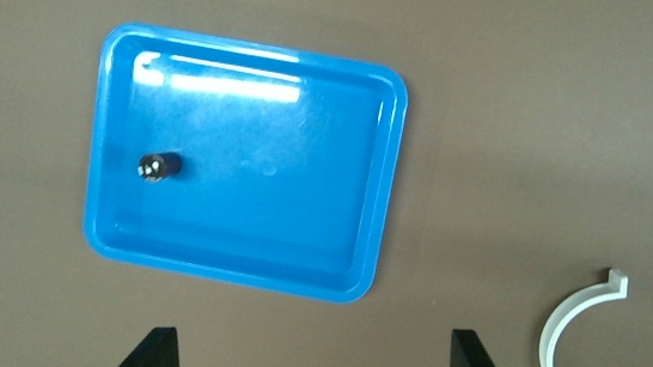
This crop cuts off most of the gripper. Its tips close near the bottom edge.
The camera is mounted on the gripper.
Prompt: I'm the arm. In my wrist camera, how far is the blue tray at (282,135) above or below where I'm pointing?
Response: up 80 mm

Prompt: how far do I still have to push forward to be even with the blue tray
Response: 372 mm

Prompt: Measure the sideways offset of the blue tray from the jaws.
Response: left 59 mm

